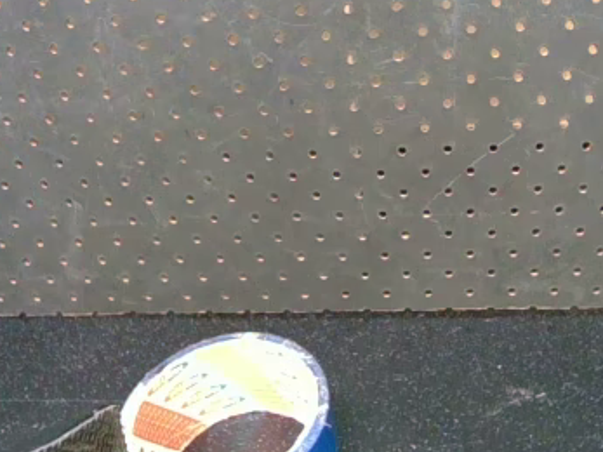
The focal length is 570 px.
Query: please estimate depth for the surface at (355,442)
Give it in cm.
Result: 27.7 centimeters
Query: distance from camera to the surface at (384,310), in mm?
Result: 357 millimeters
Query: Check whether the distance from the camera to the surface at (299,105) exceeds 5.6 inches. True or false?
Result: true
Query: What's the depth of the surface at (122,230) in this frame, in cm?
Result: 37.6 centimeters
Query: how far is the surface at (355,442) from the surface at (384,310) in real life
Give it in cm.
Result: 10.0 centimeters
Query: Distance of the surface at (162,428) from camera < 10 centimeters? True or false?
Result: false
